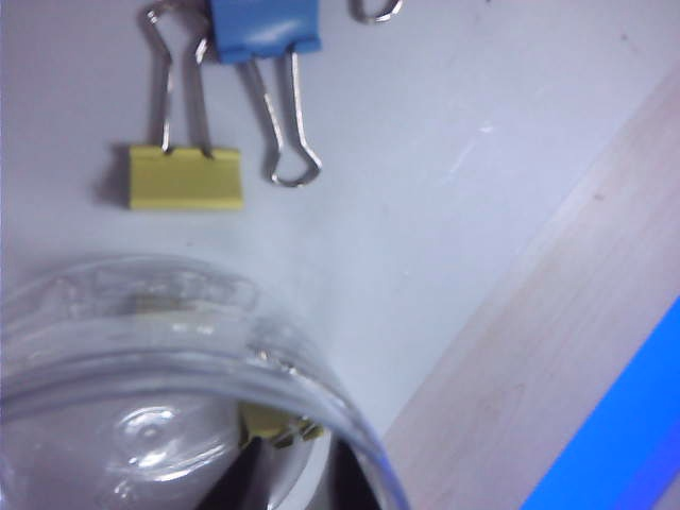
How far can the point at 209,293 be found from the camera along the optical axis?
0.425 feet

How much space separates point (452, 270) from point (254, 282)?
6.4 cm

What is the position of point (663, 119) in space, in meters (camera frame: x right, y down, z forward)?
(0.159, -0.069, 0.245)

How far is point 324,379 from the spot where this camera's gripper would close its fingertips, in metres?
0.053

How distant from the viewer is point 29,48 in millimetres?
105

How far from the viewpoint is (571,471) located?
28.2 centimetres

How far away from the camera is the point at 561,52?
0.152m

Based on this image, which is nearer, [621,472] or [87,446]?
[87,446]

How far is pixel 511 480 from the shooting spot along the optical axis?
26.7 cm

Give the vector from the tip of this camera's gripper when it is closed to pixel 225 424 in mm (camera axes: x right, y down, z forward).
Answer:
(-25, 9, 41)

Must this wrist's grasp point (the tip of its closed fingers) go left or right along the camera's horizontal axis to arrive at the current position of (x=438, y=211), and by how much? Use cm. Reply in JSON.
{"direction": "right", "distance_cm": 3.7}

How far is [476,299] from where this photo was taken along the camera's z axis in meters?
0.163

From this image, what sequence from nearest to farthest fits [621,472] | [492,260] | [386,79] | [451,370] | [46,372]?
[46,372]
[386,79]
[492,260]
[451,370]
[621,472]

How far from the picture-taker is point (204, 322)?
0.127 m

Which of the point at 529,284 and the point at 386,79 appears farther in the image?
the point at 529,284

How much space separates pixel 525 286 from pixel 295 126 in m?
0.158

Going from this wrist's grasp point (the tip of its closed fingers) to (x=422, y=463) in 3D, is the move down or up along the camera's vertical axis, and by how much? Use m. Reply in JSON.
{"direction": "down", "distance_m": 0.066}

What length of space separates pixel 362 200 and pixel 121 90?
0.221 ft

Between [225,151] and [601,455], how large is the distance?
28.6 centimetres

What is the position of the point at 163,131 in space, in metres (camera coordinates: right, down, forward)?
(-0.045, -0.031, 0.118)

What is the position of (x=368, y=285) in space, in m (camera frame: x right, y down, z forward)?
(0.006, 0.009, 0.148)

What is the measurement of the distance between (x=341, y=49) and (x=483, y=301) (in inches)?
3.64

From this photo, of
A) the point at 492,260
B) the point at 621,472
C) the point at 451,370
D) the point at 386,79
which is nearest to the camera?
the point at 386,79

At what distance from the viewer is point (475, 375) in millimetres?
242

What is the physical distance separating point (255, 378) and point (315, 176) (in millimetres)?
58

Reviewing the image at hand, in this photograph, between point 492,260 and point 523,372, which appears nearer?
point 492,260

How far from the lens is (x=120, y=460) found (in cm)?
13.0
